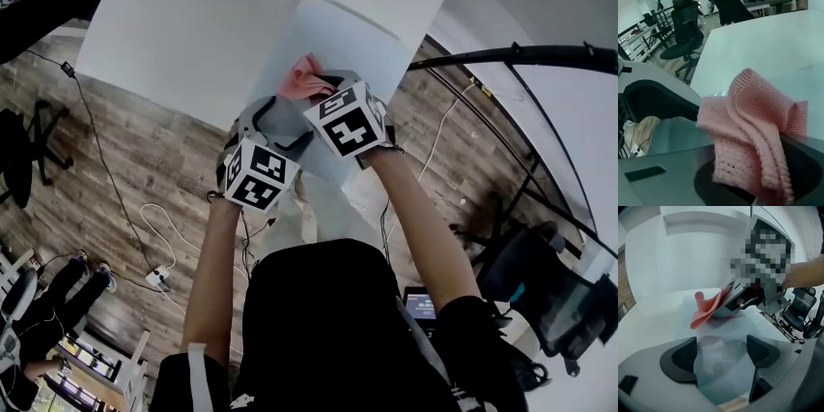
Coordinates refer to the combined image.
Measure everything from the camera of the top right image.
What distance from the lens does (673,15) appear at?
1.709 metres

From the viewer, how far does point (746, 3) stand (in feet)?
3.561

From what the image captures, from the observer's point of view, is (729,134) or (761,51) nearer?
(729,134)

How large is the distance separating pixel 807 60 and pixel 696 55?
2.050 meters

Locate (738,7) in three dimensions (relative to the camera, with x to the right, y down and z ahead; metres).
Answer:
(0.085, -0.850, 0.920)

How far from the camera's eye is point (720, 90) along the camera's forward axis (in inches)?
10.94

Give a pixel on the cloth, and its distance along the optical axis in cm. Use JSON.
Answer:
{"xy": [752, 135], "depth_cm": 9.0}

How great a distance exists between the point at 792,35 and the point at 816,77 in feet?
0.706

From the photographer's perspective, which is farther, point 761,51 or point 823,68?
point 761,51

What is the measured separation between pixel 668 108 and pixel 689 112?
0.025 metres

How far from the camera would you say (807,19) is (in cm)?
35.6

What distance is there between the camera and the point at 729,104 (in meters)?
0.106

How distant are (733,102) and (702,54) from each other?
14.97 inches

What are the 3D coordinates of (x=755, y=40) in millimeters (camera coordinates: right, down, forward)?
(104, -212, 371)

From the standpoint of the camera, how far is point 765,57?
0.949 feet

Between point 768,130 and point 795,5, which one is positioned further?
point 795,5

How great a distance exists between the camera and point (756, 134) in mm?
90

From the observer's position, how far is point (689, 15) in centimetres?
152.4
